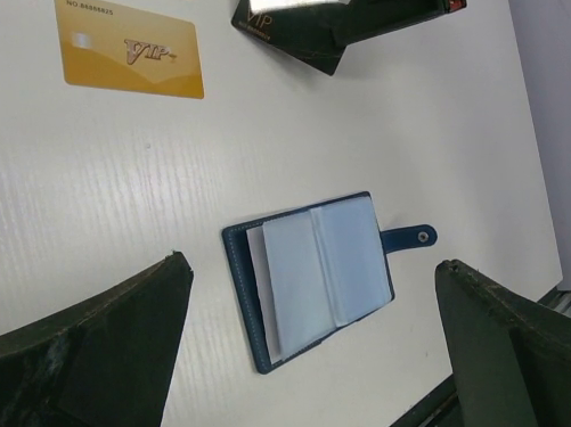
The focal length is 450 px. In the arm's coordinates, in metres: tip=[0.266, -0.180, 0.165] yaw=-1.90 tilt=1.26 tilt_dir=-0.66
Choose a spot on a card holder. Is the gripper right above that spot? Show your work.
Card holder: at (422, 236)
Spot straight below the gripper: (134, 291)
Error right in the image ~ 0.244 m
Error up in the image ~ 0.061 m
Image right, in the arm's axes = (cos(yaw), sin(yaw)) = (cos(-1.90), sin(-1.90)) = (-0.323, -0.946)
Image up, in the arm's axes = (-sin(yaw), cos(yaw)) = (0.946, -0.323)
Move = error right * image right + error up * image up = 0.244 * (-0.323, -0.946) + 0.061 * (0.946, -0.323) = (-0.021, -0.251) m
New position = tip + move = (0.266, -0.180) + (-0.021, -0.251) = (0.245, -0.431) m
Distance to move = sqrt((-0.021)**2 + (-0.251)**2) = 0.252 m
Lined up (within 0.02 m)? 0.252 >= 0.02, so no
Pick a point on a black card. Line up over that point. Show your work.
Black card: at (287, 14)
Spot straight below the gripper: (134, 291)
Error right in the image ~ 0.080 m
Error up in the image ~ 0.209 m
Image right, in the arm's axes = (cos(yaw), sin(yaw)) = (cos(-1.90), sin(-1.90)) = (-0.323, -0.946)
Image up, in the arm's axes = (-sin(yaw), cos(yaw)) = (0.946, -0.323)
Move = error right * image right + error up * image up = 0.080 * (-0.323, -0.946) + 0.209 * (0.946, -0.323) = (0.172, -0.143) m
New position = tip + move = (0.266, -0.180) + (0.172, -0.143) = (0.438, -0.323) m
Distance to move = sqrt(0.172**2 + (-0.143)**2) = 0.224 m
Lined up before the move (within 0.02 m)? 0.224 >= 0.02, so no
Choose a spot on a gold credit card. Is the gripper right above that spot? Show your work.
Gold credit card: at (120, 48)
Spot straight below the gripper: (134, 291)
Error right in the image ~ -0.025 m
Error up in the image ~ 0.142 m
Image right, in the arm's axes = (cos(yaw), sin(yaw)) = (cos(-1.90), sin(-1.90)) = (-0.323, -0.946)
Image up, in the arm's axes = (-sin(yaw), cos(yaw)) = (0.946, -0.323)
Move = error right * image right + error up * image up = -0.025 * (-0.323, -0.946) + 0.142 * (0.946, -0.323) = (0.142, -0.022) m
New position = tip + move = (0.266, -0.180) + (0.142, -0.022) = (0.408, -0.202) m
Distance to move = sqrt(0.142**2 + (-0.022)**2) = 0.144 m
Lined up (within 0.02 m)? 0.144 >= 0.02, so no
